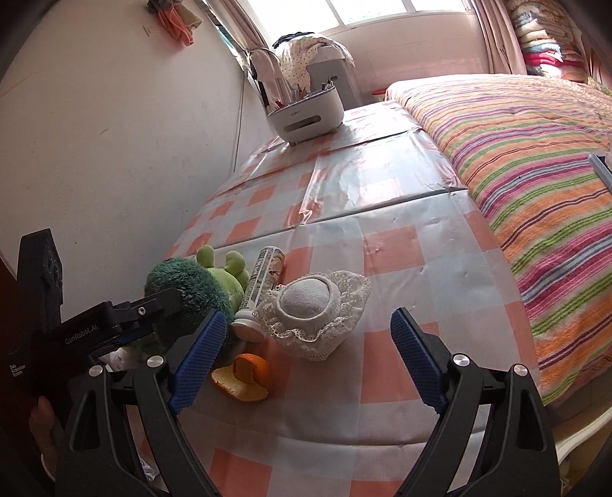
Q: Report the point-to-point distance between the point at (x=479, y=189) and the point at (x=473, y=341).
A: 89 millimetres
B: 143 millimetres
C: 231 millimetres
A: C
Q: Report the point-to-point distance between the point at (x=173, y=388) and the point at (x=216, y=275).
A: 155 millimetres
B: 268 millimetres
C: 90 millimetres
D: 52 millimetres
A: A
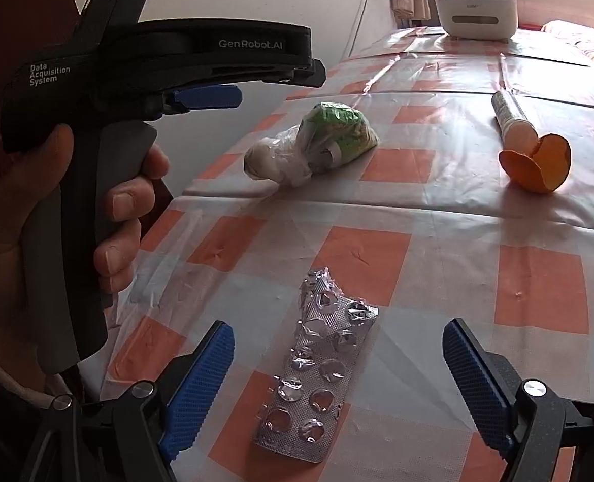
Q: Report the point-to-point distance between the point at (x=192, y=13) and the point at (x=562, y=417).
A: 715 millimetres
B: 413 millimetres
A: A
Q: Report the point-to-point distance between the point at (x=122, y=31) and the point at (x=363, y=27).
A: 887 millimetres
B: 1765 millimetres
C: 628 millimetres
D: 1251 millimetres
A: D
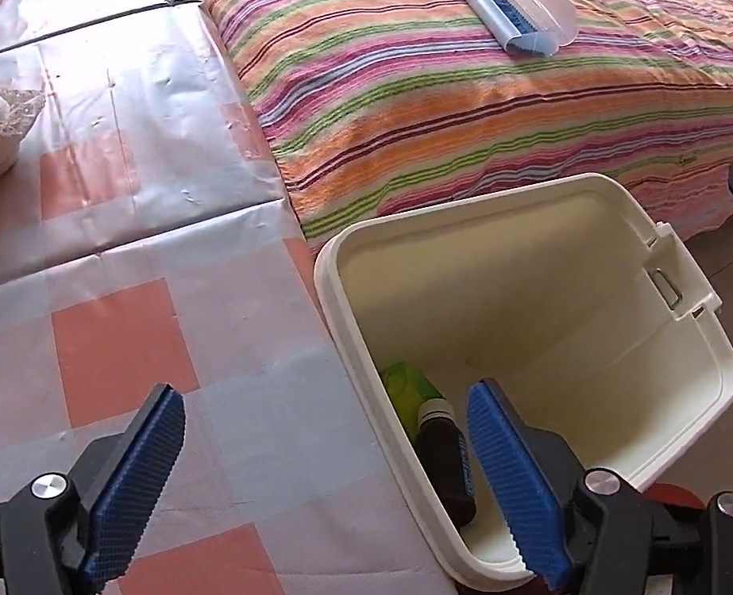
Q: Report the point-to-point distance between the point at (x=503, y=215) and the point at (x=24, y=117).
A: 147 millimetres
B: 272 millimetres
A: B
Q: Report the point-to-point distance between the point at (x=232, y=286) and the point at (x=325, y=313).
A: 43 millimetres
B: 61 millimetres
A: A
